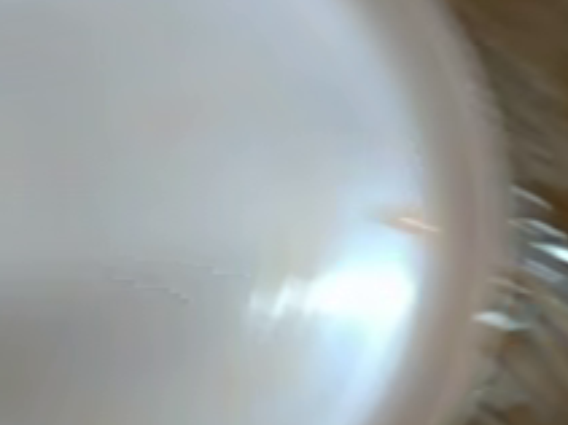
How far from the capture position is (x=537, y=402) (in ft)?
0.746

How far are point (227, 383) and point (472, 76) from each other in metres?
0.099

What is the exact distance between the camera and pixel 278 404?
21.7cm

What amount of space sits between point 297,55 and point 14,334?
0.319ft

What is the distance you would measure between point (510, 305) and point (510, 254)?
0.52 inches

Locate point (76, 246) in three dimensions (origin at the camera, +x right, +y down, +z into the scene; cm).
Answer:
(-5.0, 0.8, 21.1)

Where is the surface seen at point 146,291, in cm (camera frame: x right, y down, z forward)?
(-3.4, 2.0, 21.3)

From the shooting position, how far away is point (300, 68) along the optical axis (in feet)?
0.717

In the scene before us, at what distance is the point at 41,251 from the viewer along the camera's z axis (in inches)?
8.26

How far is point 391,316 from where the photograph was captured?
220 mm

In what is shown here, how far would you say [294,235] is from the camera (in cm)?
21.7

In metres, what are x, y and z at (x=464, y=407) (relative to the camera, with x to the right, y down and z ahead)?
(0.046, 0.050, 0.224)

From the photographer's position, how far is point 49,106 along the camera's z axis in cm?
21.0

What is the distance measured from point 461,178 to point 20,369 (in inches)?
4.70

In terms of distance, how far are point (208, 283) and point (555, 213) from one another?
3.60 inches

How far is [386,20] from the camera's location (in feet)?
0.730

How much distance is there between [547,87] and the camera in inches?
9.01

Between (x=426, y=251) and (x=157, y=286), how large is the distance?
2.67 inches
